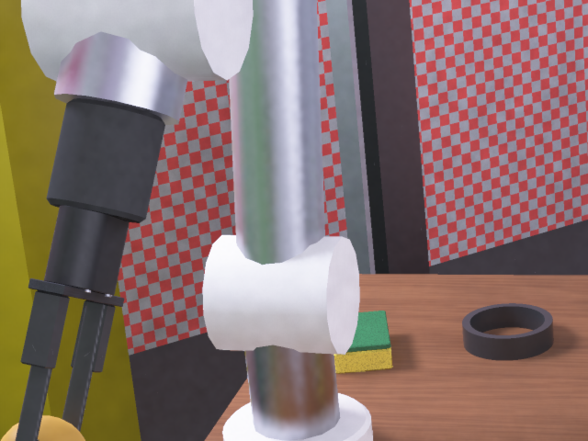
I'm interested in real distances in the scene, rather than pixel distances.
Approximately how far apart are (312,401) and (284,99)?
0.869 feet

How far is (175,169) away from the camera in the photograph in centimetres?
392.7

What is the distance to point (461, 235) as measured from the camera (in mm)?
4412

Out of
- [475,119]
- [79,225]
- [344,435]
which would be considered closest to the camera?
[79,225]

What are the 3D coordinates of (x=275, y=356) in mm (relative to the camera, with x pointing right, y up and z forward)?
(-16, -117, 1332)

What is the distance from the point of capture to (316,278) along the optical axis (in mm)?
1295

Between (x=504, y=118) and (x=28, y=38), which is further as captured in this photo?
(x=504, y=118)

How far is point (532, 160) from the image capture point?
175.98 inches

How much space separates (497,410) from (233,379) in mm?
2364

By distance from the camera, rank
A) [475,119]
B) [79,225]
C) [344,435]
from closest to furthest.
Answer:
[79,225]
[344,435]
[475,119]

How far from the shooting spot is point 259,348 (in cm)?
133.7

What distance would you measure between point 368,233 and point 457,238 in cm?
184.7

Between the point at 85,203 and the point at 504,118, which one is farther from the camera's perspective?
the point at 504,118

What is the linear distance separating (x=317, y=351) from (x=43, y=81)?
1.610 metres

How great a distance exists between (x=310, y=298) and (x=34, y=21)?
446mm

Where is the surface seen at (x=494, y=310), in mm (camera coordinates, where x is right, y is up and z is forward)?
(209, -94, 1624)

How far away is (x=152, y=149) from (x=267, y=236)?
38.6 cm

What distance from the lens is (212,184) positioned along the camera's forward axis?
3988mm

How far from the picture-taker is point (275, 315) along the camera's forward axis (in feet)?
4.281

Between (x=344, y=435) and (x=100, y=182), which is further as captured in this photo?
(x=344, y=435)

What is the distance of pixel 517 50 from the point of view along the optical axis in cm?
435.2

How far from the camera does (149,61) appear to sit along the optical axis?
35.99 inches

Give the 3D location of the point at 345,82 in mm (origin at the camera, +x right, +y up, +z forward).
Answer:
(83, 222, 2500)
